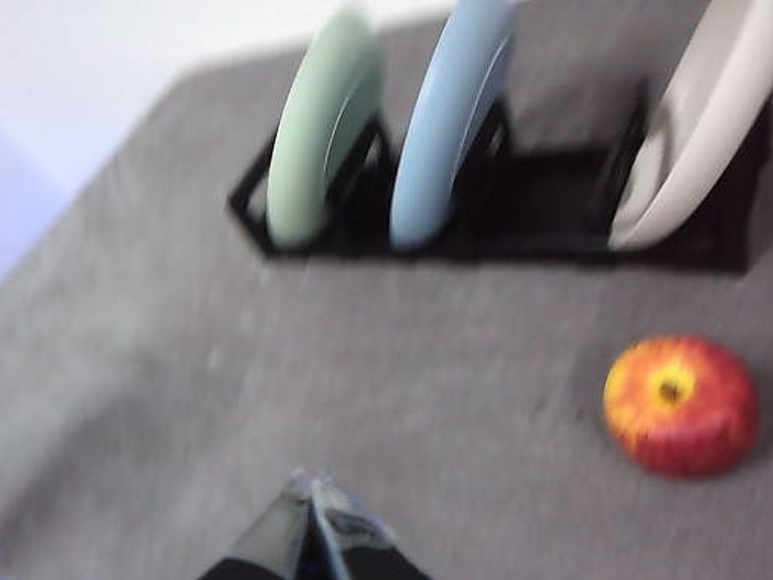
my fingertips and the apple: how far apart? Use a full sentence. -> The distance separating the apple from the fingertips is 27.0 cm.
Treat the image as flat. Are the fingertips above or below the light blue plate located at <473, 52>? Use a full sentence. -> In the image, the fingertips are below the light blue plate located at <473, 52>.
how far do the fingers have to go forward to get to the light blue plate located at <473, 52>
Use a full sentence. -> Along where the gripper points, the separation between its tips and the light blue plate located at <473, 52> is 32.1 cm.
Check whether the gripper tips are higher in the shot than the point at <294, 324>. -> No.
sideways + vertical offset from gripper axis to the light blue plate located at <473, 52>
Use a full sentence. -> Before approaching the light blue plate located at <473, 52>, the arm must first move 9.4 cm to the right and 9.6 cm up.
